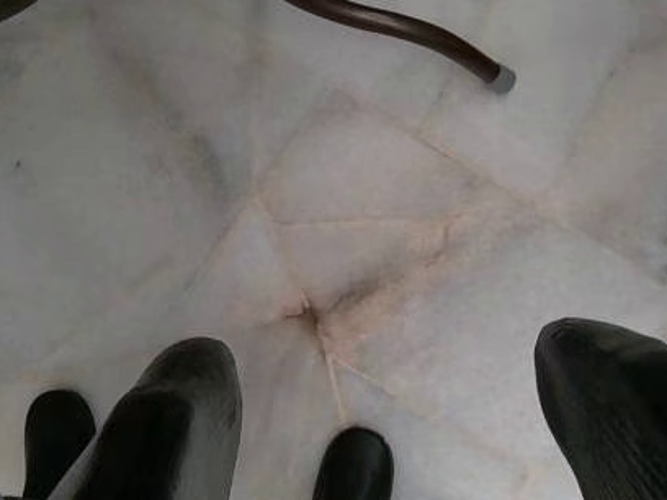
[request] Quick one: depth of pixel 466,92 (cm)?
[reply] 68.4 cm
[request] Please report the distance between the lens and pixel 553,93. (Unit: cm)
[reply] 68.0 cm
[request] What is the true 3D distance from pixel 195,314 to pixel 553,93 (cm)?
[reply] 42.4 cm
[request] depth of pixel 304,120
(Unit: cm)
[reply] 68.7 cm
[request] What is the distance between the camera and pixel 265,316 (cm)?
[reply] 65.0 cm
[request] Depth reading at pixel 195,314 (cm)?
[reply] 65.3 cm
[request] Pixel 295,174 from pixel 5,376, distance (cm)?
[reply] 35.2 cm
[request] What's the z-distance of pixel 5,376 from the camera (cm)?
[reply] 64.6 cm
